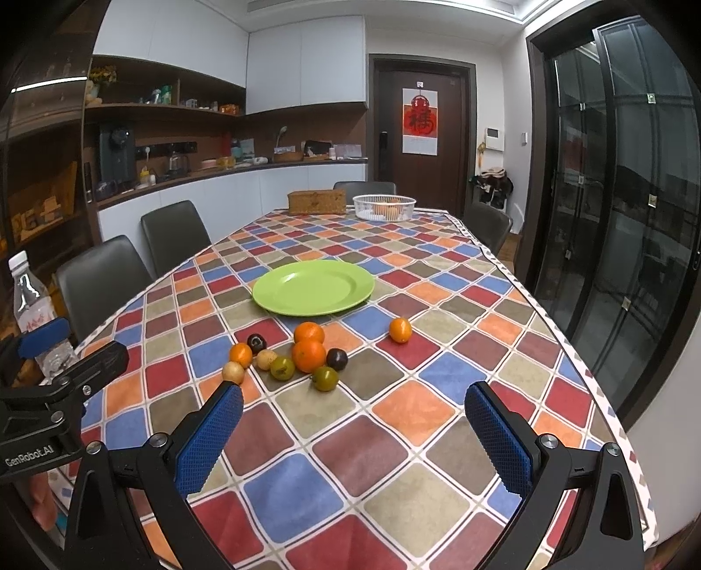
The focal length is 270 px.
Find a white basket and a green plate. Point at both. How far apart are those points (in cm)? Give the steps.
White basket: at (371, 206), depth ~ 97.2 cm
Green plate: at (315, 287), depth ~ 50.5 cm
Difference in the image plane ~ 35.9 cm
Depth difference = 97.2 - 50.5 = 46.7 cm
Total distance = sqrt(difference in the image plane**2 + depth difference**2) = sqrt(35.9**2 + 46.7**2) = 58.9 cm
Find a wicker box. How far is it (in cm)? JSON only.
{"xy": [302, 201], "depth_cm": 112.2}
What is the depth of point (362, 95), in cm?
165.0
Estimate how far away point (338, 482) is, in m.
0.195
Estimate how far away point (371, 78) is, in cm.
170.6
